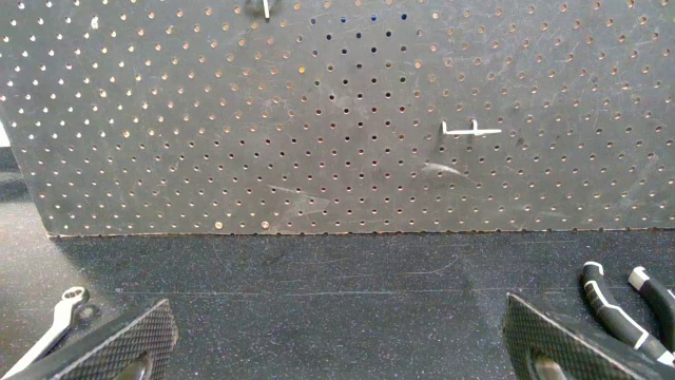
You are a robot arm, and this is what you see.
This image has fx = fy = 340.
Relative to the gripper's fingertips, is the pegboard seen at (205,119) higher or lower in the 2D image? Higher
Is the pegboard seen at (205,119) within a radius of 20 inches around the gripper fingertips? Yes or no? Yes
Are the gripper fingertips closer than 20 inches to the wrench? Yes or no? Yes
